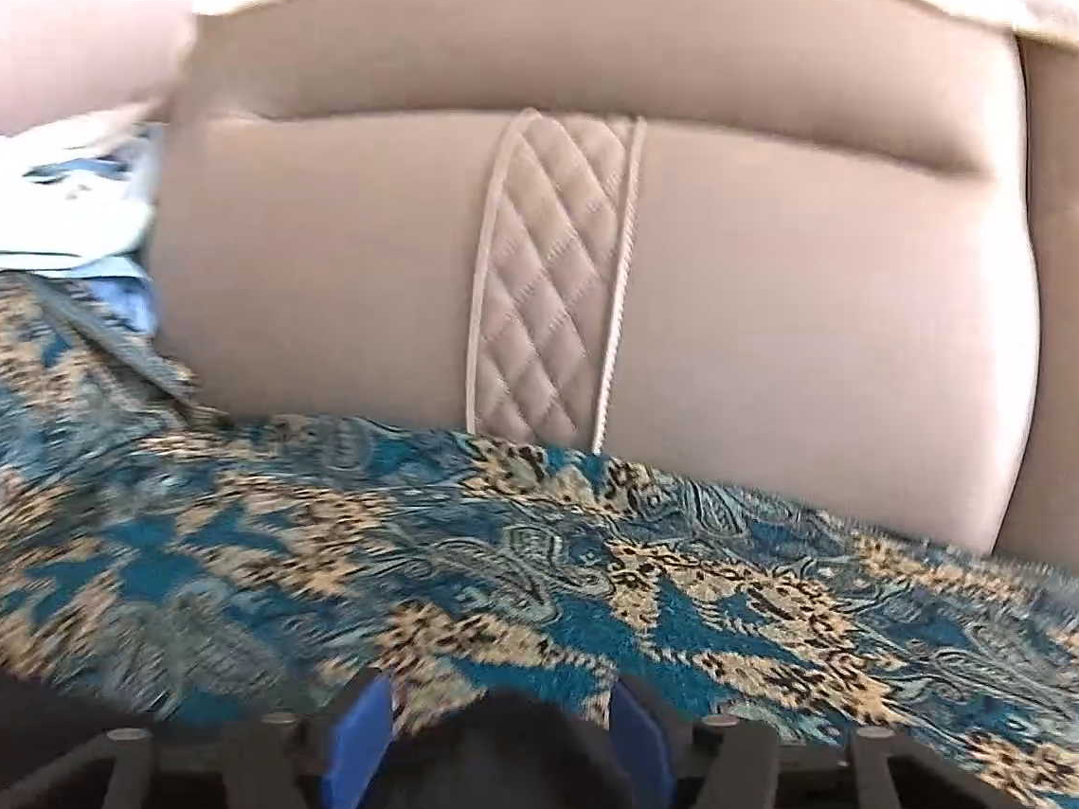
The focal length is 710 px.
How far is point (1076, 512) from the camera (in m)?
0.363
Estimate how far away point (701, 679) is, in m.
0.244
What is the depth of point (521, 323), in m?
0.413
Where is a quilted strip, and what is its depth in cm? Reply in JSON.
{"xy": [554, 280], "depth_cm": 40.3}
